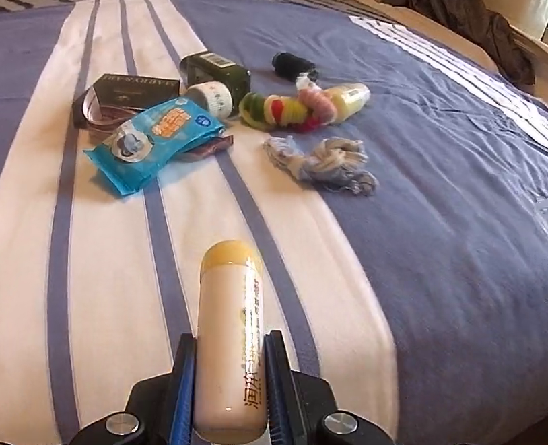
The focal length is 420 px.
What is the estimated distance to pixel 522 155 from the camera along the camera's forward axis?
1.430 ft

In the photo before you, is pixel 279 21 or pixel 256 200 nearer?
pixel 256 200

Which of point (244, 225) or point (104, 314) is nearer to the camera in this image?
point (104, 314)

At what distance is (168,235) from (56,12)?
0.69 m

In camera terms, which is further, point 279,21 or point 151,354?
point 279,21

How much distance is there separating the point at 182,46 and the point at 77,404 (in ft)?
1.50

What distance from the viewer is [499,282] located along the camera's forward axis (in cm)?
23.8

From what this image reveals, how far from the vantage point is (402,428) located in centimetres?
19.0

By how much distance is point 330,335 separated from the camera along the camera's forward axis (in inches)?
7.30

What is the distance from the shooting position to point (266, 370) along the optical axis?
0.339ft

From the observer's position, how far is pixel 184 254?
201mm

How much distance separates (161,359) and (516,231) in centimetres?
26.5

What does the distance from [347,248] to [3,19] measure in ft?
2.50

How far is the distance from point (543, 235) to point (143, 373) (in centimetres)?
31.1

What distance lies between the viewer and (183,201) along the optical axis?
234 millimetres

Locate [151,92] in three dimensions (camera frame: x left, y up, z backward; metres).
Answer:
(0.095, 0.104, -0.308)

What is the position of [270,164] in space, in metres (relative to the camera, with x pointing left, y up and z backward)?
(0.002, 0.039, -0.280)

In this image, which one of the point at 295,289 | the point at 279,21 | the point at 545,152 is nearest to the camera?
the point at 295,289

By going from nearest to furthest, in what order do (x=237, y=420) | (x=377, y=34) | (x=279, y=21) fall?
1. (x=237, y=420)
2. (x=279, y=21)
3. (x=377, y=34)

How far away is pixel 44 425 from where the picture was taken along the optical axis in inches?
5.24

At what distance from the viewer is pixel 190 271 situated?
0.635ft

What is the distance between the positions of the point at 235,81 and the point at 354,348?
0.23 meters

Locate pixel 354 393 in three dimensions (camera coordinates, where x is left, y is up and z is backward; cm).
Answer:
(-3.9, -7.9, -18.0)
